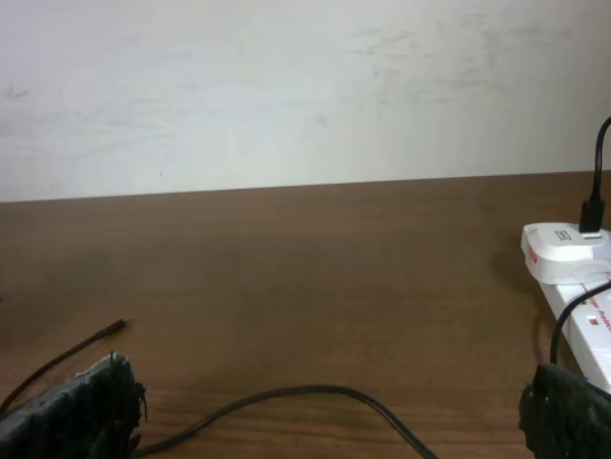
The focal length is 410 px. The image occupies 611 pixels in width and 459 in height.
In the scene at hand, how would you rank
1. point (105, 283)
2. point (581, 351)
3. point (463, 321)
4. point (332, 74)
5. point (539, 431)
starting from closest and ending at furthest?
point (539, 431) < point (581, 351) < point (463, 321) < point (105, 283) < point (332, 74)

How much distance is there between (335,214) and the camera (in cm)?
54.3

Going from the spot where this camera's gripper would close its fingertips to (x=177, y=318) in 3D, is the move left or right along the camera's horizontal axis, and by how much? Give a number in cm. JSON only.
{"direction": "left", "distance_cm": 12.6}

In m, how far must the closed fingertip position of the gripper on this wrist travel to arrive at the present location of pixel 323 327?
0.271

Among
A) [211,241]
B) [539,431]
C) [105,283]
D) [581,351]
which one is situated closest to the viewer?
[539,431]

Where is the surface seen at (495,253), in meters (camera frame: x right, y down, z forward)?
(0.201, 0.025, 0.420)

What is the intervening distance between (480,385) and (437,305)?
0.294ft

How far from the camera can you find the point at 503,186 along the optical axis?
21.67 inches

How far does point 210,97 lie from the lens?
0.601 meters

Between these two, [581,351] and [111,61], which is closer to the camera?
[581,351]

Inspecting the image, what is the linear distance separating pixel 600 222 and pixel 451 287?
5.30 inches

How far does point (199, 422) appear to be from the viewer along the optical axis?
293 mm

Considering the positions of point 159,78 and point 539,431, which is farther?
point 159,78

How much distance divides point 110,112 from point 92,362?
411mm

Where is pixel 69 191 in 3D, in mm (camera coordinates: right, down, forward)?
(-393, -63, 717)

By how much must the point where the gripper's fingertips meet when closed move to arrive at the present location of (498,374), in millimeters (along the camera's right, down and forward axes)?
(133, 70, 194)

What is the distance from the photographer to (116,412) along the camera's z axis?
0.090 m

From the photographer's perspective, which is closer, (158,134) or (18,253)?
(18,253)

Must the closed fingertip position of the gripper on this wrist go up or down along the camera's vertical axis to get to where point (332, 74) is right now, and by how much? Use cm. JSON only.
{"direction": "up", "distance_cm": 24.5}

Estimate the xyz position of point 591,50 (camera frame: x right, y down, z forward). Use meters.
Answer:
(0.362, -0.227, 0.493)

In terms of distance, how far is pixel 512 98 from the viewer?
0.536 meters

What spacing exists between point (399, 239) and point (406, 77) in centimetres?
23.0

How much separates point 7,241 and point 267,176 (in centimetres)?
37.5

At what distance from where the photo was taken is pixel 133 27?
0.570 meters

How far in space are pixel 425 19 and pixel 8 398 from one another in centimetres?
57.8

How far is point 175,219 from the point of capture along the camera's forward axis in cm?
59.5

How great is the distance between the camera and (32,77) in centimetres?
62.7
